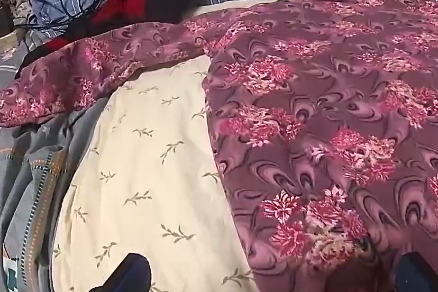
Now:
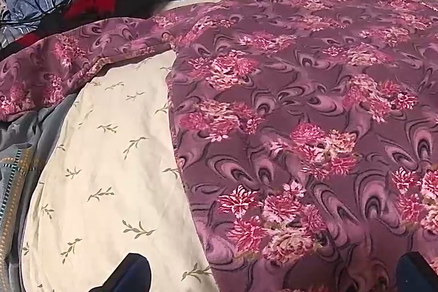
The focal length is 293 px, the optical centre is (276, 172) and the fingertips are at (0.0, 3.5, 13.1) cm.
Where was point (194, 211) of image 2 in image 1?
[236, 216]
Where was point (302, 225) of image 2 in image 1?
[343, 230]
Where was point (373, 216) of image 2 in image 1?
[414, 222]
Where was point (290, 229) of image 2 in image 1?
[332, 234]
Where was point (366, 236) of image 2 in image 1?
[406, 241]
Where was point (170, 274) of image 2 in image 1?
[210, 279]
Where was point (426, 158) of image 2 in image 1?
out of view
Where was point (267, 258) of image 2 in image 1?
[310, 263]
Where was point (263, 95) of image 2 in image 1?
[302, 100]
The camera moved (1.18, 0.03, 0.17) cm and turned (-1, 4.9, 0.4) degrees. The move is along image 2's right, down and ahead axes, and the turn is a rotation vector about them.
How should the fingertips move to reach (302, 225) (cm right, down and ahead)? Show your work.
Match in image 1: (343, 230)
Lens distortion: too large to triangulate
Estimated depth ≈ 18.9 cm
Right of the camera = (x − centre x) × depth ÷ focal length = (302 − 276) × 18.9 ÷ 293 = 1.7 cm
Down from the camera = (y − centre y) × depth ÷ focal length = (225 − 172) × 18.9 ÷ 293 = 3.4 cm
Offset = (right, down, depth) − fingertips = (1.7, 3.4, 18.9) − (0.0, 3.5, 13.1) = (1.7, -0.1, 5.8) cm
If I closed now, would that point be between the fingertips? no
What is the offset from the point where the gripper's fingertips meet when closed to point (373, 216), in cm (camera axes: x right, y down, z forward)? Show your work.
Match in image 1: (414, 222)
Lens distortion: too large to triangulate
Estimated depth ≈ 18.7 cm
Right of the camera ≈ 6.6 cm
Down from the camera ≈ 3.0 cm
Offset = (right, down, depth) − fingertips = (6.6, 3.0, 18.7) − (0.0, 3.5, 13.1) = (6.6, -0.5, 5.6) cm
If I closed now, would that point be between the fingertips? no
